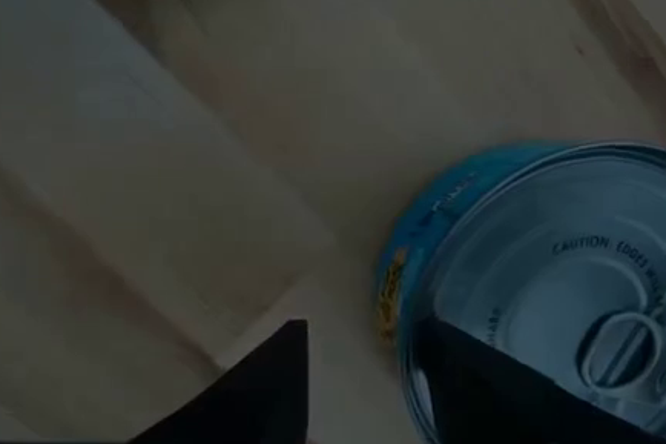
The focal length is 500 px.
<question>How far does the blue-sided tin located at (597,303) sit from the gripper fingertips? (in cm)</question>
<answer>4.9 cm</answer>
